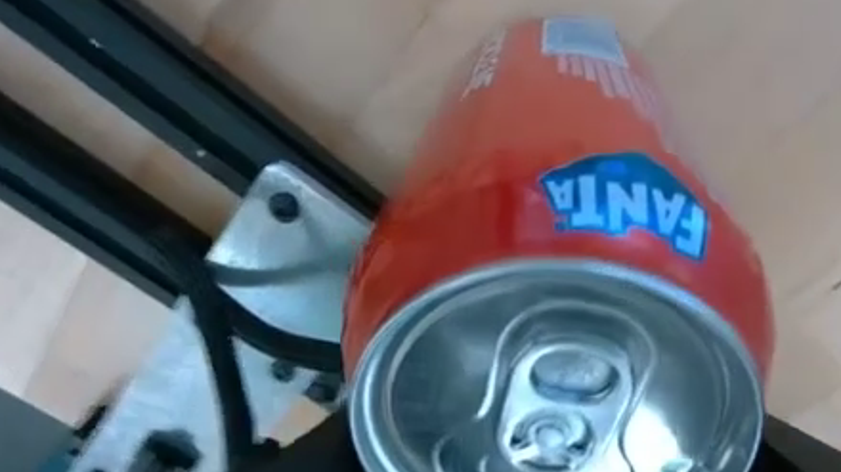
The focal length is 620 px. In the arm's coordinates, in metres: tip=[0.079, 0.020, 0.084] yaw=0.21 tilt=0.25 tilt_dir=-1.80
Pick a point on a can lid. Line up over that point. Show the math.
Can lid: at (559, 409)
Going straight down, the gripper lands at: (535, 205)
Offset right in the picture ≈ 0.004 m
Offset up in the picture ≈ 0.029 m (as if seen from straight overhead; perspective puts the point's pixel below the landing spot)
Picture right, in the arm's axes = (cos(yaw), sin(yaw)) = (cos(0.21), sin(0.21)) = (0.978, 0.208)
Picture up, in the arm's axes = (-sin(yaw), cos(yaw)) = (-0.208, 0.978)
Move = offset right × picture right + offset up × picture up = 0.004 × (0.978, 0.208) + 0.029 × (-0.208, 0.978) = (-0.002, 0.029) m
New position = tip + move = (0.079, 0.020) + (-0.002, 0.029) = (0.077, 0.049) m
Length of the move = √((-0.002)² + 0.029²) = 0.029 m
Lined up before moving (within 0.02 m)? 0.029 ≥ 0.02, so no
